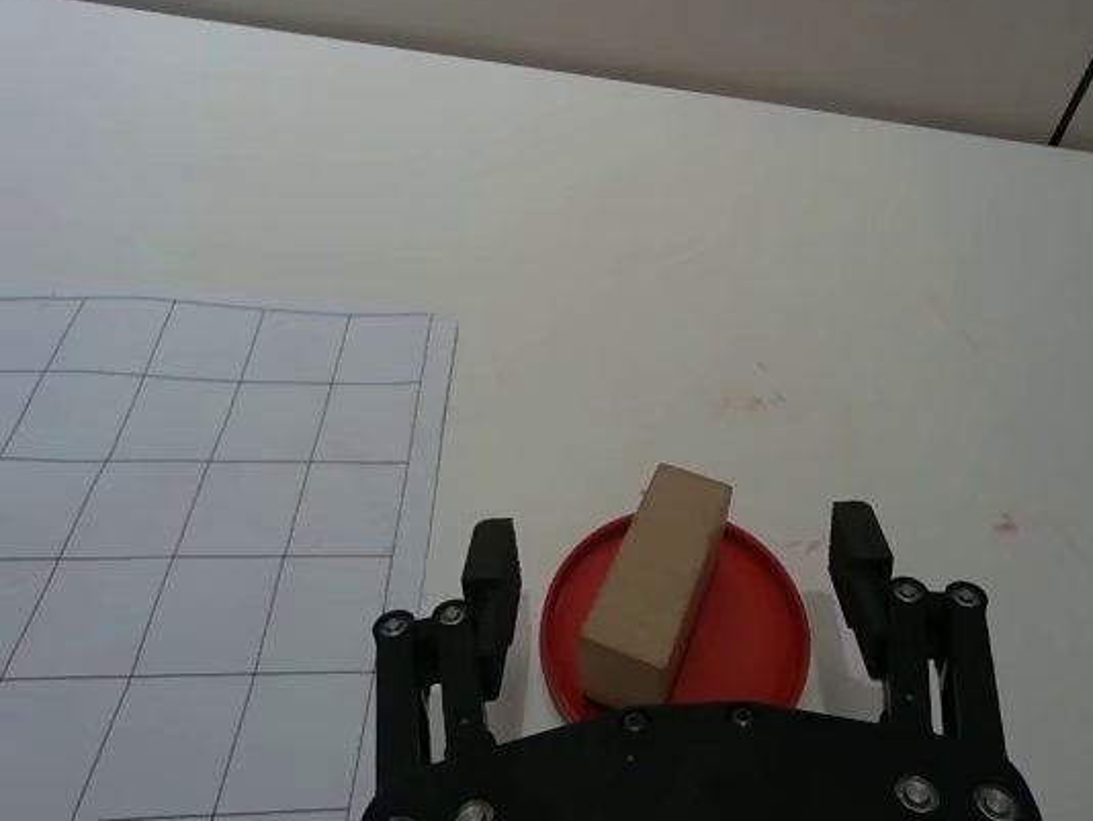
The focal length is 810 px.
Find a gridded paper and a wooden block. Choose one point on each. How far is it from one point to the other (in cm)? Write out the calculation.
Gridded paper: pixel (220, 467), depth ~ 22.4 cm
Wooden block: pixel (643, 615), depth ~ 16.5 cm
Difference in the image plane ~ 12.2 cm
Depth difference = 22.4 - 16.5 = 5.9 cm
Distance = sqrt(difference in the image plane**2 + depth difference**2) = sqrt(12.2**2 + 5.9**2) = 13.6 cm
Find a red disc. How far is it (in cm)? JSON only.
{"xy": [748, 647], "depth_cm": 19.6}
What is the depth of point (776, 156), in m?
0.351
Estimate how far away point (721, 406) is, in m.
0.262
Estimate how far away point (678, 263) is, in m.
0.300
